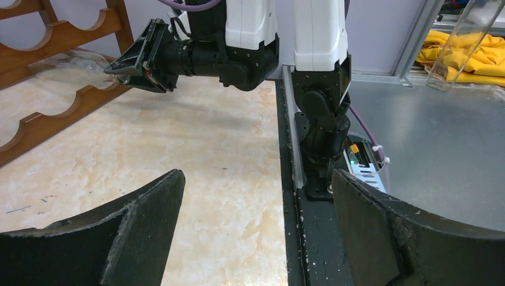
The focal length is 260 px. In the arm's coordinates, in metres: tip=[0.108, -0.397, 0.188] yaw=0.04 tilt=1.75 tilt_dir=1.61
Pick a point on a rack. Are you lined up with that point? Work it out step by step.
Rack: at (65, 37)
Going straight down, the gripper lands: below the picture
Error right in the picture ≈ -0.290 m
Error up in the picture ≈ 0.298 m
Picture right, in the arm's axes = (cos(yaw), sin(yaw)) = (cos(0.04), sin(0.04)) = (0.999, 0.040)
Picture up, in the arm's axes = (-sin(yaw), cos(yaw)) = (-0.040, 0.999)
Move = error right × picture right + error up × picture up = -0.290 × (0.999, 0.040) + 0.298 × (-0.040, 0.999) = (-0.302, 0.286) m
Target = tip + move = (0.108, -0.397) + (-0.302, 0.286) = (-0.194, -0.111) m
Length of the move = √((-0.302)² + 0.286²) = 0.416 m
Lined up (within 0.02 m)? 0.416 ≥ 0.02, so no
